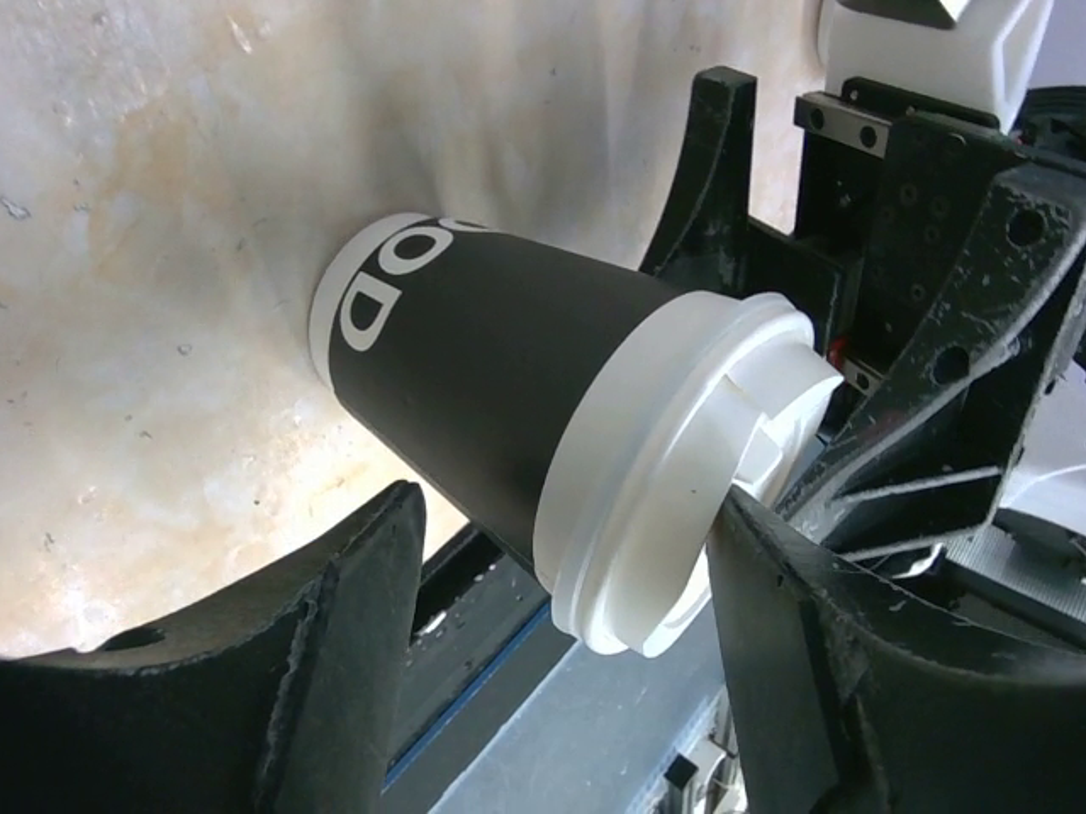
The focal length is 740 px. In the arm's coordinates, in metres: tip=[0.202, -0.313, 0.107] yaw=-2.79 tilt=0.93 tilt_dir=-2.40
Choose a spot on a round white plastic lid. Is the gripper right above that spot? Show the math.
Round white plastic lid: at (696, 416)
Spot straight below the gripper: (561, 502)
Offset right in the picture: about 0.016 m
Offset up in the picture: about 0.021 m
Picture right, in the arm's axes = (cos(yaw), sin(yaw)) = (cos(-2.79), sin(-2.79)) = (-0.939, -0.344)
Picture up, in the arm's axes = (-sin(yaw), cos(yaw)) = (0.344, -0.939)
Move = offset right * picture right + offset up * picture up = 0.016 * (-0.939, -0.344) + 0.021 * (0.344, -0.939) = (-0.008, -0.025) m
New position = tip + move = (0.202, -0.313) + (-0.008, -0.025) = (0.194, -0.338) m
Length of the move = sqrt((-0.008)^2 + (-0.025)^2) = 0.026 m
Lined up (within 0.02 m)? 0.026 >= 0.02, so no
